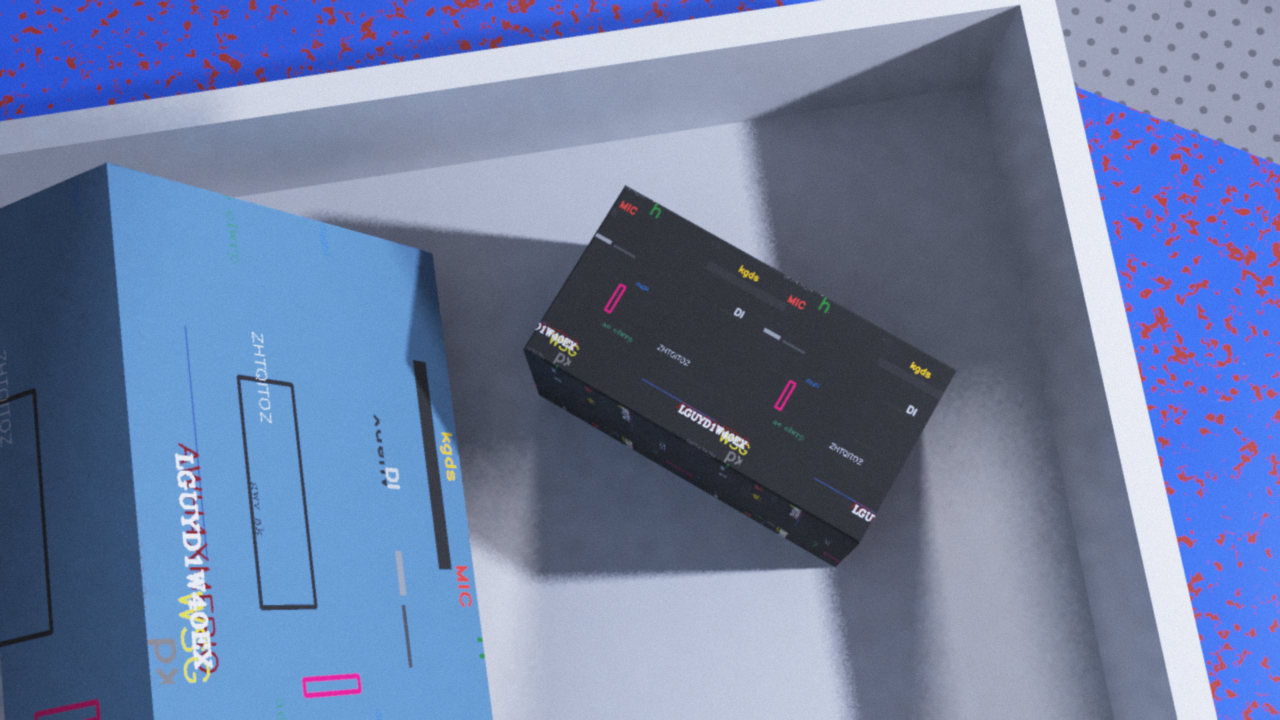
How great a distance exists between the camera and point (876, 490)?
1.699ft

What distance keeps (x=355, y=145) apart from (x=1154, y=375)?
0.984ft

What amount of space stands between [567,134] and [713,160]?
0.056 m

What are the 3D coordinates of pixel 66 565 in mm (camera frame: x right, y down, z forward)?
(-155, 56, 449)

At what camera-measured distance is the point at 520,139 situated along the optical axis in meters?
0.607

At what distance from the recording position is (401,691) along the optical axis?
51.2cm

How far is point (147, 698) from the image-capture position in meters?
0.428

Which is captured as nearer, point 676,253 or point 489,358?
point 676,253

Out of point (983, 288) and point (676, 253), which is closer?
point (676, 253)

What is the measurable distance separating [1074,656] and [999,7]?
22.5 cm

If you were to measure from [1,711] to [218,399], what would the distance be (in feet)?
0.603

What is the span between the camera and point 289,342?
50.7 cm

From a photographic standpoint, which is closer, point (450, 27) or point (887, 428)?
point (887, 428)

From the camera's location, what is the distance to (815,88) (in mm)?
602

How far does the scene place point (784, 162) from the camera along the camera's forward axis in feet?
2.034

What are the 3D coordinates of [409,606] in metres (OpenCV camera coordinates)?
(-0.073, 0.078, 0.525)

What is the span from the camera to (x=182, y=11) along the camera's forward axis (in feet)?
2.099

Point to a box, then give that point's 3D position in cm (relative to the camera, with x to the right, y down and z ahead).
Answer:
(734, 376), at (3.0, 0.5, 52.6)
